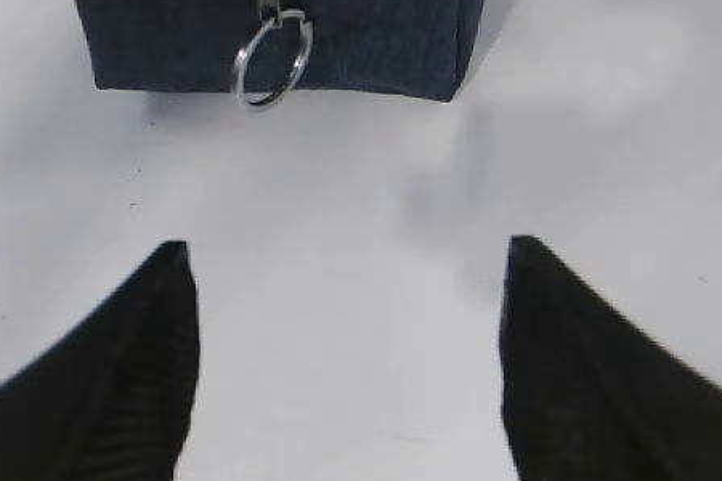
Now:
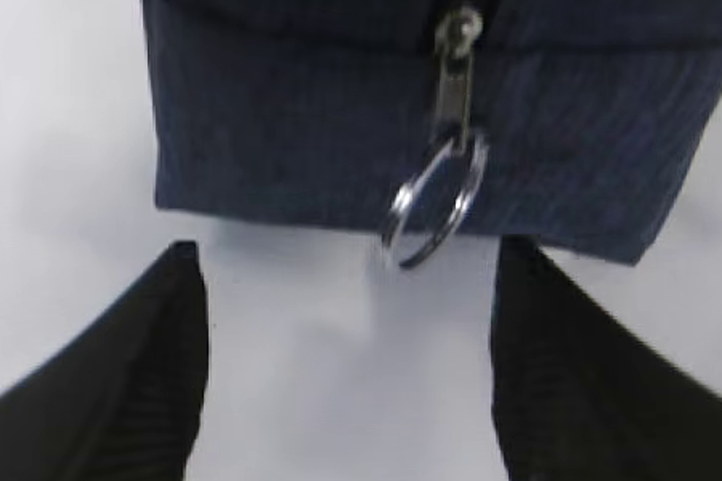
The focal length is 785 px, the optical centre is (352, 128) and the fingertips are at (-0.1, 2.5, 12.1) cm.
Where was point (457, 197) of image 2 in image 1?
[295, 59]
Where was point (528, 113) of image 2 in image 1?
[326, 0]
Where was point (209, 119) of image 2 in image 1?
[118, 23]
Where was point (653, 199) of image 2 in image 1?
[440, 52]
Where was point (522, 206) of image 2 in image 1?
[351, 64]
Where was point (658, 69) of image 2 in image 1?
out of view
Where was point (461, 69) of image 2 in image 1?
out of view
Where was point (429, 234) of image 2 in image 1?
[272, 83]
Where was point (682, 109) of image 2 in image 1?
out of view
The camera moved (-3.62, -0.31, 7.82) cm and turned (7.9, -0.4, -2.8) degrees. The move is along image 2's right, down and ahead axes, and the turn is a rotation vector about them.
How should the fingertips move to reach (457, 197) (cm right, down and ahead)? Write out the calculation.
Match in image 1: (295, 59)
Lens distortion: small
With the camera's turn undone = (295, 59) rotated by (-7.9, 0.4, 2.8) degrees = (301, 165)
Disparity in x = 301 − 457 = -156 px
Pixels from centre = 301 − 352 = -51 px
Depth = (focal length × move right − pixels from centre × move ahead) / disparity = (785 × (-3.62) − (-51) × 7.82) / (-156) = (-2841.7 − (-398.82)) / (-156) = -2442.88 / (-156) = 15.7 cm
Right of the camera = (x − centre x) × depth / focal length = (457 − 352) × 15.7 / 785 = 2.1 cm
Down from the camera = (y − centre y) × depth / focal length = (197 − 128) × 15.7 / 785 = 1.4 cm
Offset = (right, down, depth) − fingertips = (2.1, 1.4, 15.7) − (-0.1, 2.5, 12.1) = (2.2, -1.1, 3.6) cm
Between the fingers? no
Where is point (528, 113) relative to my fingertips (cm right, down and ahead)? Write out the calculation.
Match in image 1: (326, 0)
Lens distortion: small
With the camera's turn undone = (326, 0) rotated by (-7.9, 0.4, 2.8) degrees = (335, 108)
Disparity in x = 335 − 528 = -193 px
Pixels from centre = 335 − 352 = -17 px
Depth = (focal length × move right − pixels from centre × move ahead) / disparity = (785 × (-3.62) − (-17) × 7.82) / (-193) = (-2841.7 − (-132.94)) / (-193) = -2708.76 / (-193) = 14.0 cm
Right of the camera = (x − centre x) × depth / focal length = (528 − 352) × 14.0 / 785 = 3.1 cm
Down from the camera = (y − centre y) × depth / focal length = (113 − 128) × 14.0 / 785 = -0.3 cm
Offset = (right, down, depth) − fingertips = (3.1, -0.3, 14.0) − (-0.1, 2.5, 12.1) = (3.2, -2.8, 1.9) cm
Between the fingers? no
